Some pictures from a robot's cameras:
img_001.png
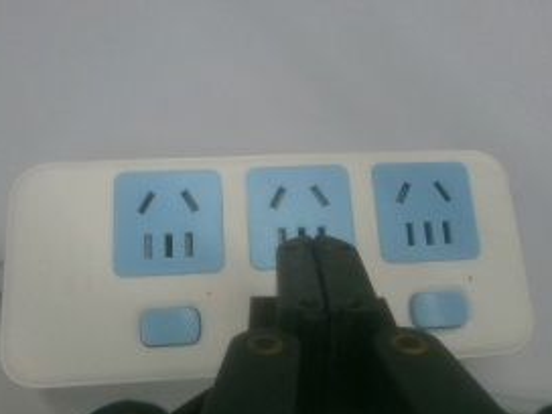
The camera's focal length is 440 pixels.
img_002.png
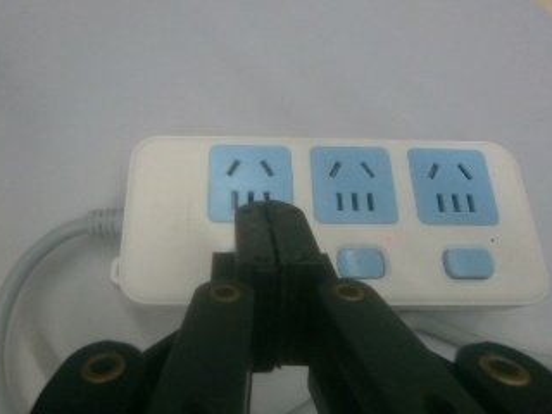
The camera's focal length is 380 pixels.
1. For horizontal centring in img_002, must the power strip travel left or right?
left
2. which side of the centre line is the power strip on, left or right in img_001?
left
